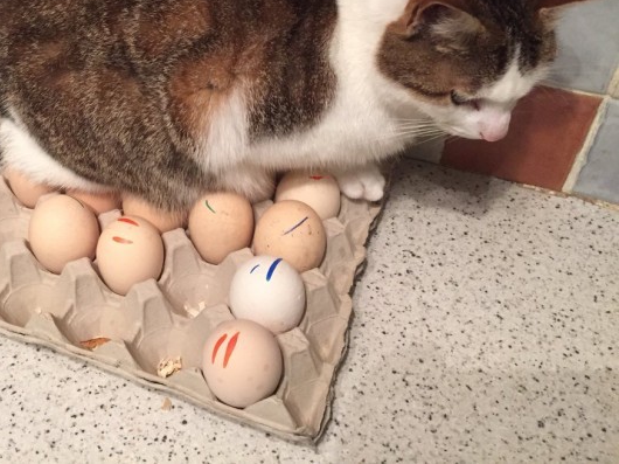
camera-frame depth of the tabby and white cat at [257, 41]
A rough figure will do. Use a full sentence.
The camera sees the tabby and white cat at [257, 41] at a depth of 62 cm.
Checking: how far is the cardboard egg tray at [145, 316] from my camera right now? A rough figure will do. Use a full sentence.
The cardboard egg tray at [145, 316] is at a depth of 63 cm.
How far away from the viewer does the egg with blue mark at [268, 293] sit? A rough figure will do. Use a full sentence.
Looking through the camera, the egg with blue mark at [268, 293] is about 60 cm away.
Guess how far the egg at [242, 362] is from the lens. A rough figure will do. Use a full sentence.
Seen from the camera, the egg at [242, 362] lies at a depth of 58 cm.
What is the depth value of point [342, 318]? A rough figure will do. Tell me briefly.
The picture puts point [342, 318] at a depth of 63 cm.
